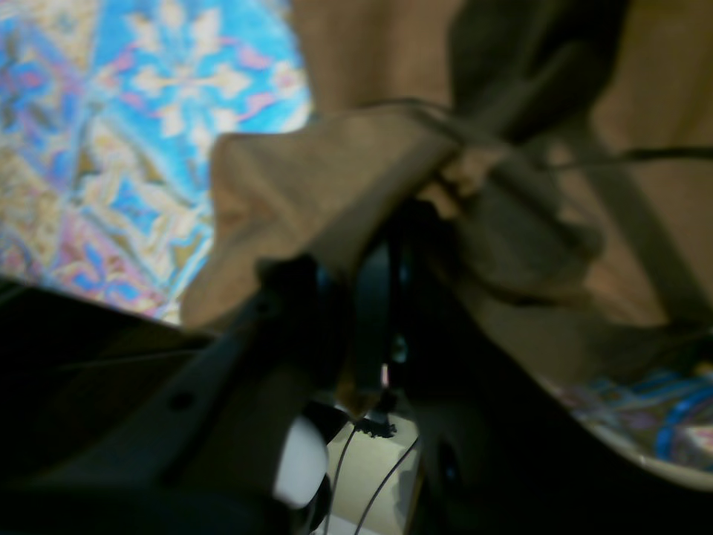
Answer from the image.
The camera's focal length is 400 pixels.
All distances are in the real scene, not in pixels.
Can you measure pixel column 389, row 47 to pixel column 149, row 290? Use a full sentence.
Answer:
Pixel column 389, row 47 and pixel column 149, row 290 sit about 23 centimeters from each other.
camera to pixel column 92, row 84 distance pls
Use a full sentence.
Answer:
The camera is separated from pixel column 92, row 84 by 20 centimeters.
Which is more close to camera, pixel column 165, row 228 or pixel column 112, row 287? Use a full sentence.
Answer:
Looking at pixel column 165, row 228 and pixel column 112, row 287, what sits nearer the lens is pixel column 165, row 228.
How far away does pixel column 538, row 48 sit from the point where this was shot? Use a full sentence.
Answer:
From the viewpoint of this photo, pixel column 538, row 48 is 11 centimeters away.
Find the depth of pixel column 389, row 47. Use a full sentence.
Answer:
Along the camera's viewing axis, pixel column 389, row 47 is 12 centimeters out.
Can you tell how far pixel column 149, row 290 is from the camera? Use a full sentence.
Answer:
In this image, the depth of pixel column 149, row 290 is roughly 27 centimeters.
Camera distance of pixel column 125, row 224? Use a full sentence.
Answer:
In camera coordinates, pixel column 125, row 224 has a depth of 25 centimeters.
